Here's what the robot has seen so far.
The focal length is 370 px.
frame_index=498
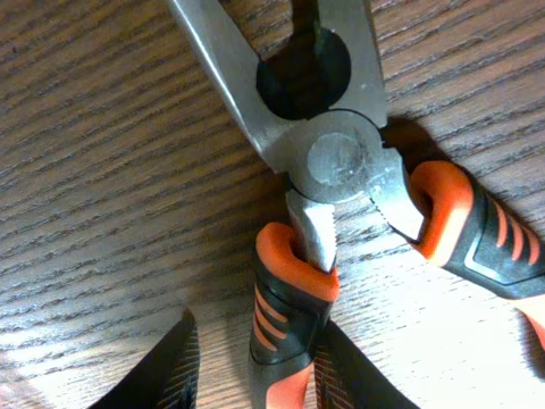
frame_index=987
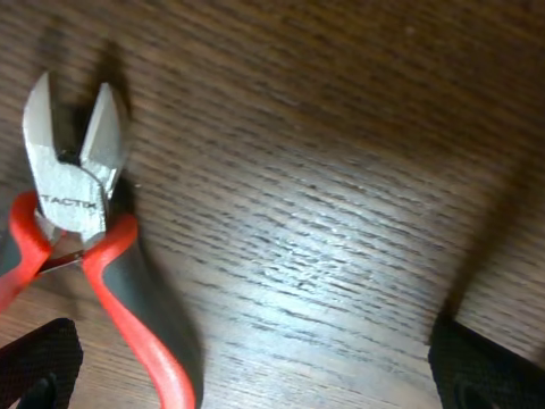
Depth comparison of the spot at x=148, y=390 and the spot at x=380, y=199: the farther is the spot at x=148, y=390.
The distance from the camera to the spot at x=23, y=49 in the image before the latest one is six centimetres.
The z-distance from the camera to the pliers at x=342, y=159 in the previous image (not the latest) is six centimetres.
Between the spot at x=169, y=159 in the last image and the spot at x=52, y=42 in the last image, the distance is three centimetres.
